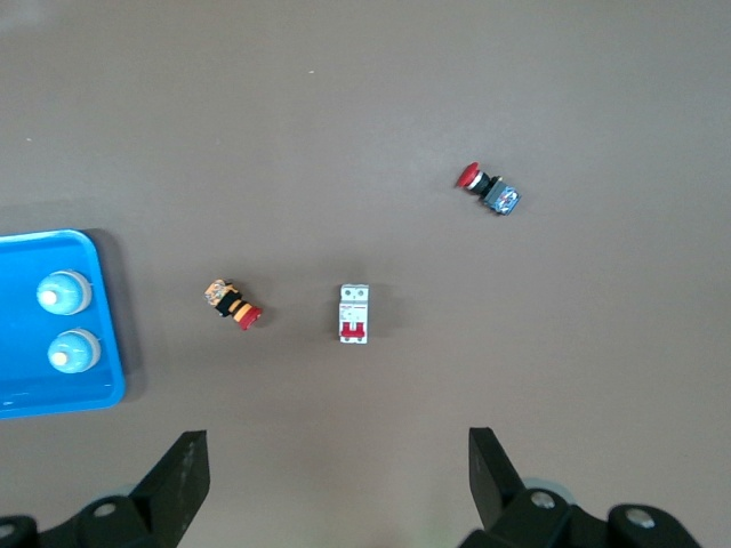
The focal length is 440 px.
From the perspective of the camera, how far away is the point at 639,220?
23.95 inches

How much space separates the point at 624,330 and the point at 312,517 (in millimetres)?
555

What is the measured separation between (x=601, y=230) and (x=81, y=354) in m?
0.756

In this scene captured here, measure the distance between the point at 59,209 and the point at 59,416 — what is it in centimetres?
32.0

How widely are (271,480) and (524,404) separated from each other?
407 mm

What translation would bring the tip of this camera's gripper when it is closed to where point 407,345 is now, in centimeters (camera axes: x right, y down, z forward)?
(6.8, 4.2, 48.3)

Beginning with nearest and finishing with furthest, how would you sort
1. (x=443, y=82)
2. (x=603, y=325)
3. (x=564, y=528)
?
(x=564, y=528) → (x=443, y=82) → (x=603, y=325)

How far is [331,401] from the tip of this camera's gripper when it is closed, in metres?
0.519

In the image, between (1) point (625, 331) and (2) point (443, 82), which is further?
(1) point (625, 331)

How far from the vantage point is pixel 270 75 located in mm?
590

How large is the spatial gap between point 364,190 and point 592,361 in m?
0.413

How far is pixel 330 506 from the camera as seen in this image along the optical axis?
0.694 metres

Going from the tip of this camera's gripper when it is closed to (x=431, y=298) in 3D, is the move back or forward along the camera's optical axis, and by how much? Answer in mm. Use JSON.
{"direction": "forward", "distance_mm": 471}

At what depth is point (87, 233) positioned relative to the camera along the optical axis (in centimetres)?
63.0

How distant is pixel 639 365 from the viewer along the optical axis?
25.29 inches

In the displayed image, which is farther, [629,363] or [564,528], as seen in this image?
[629,363]

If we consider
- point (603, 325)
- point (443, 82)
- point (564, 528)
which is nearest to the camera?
point (564, 528)

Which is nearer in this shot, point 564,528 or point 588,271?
point 564,528

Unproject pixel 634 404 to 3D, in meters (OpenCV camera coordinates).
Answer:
(0.397, 0.192, 0.653)

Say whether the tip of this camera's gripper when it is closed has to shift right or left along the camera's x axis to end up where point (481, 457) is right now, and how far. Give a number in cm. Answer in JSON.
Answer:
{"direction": "right", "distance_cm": 4.5}

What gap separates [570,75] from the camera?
58.0 cm

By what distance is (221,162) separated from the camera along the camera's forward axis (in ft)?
2.001

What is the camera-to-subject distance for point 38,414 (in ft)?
2.230

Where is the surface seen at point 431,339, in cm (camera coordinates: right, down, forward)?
(9.2, 9.3, 64.4)

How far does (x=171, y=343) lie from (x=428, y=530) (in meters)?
0.495

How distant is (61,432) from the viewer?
26.93 inches

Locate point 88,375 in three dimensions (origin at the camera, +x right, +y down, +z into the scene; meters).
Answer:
(-0.423, 0.150, 0.663)
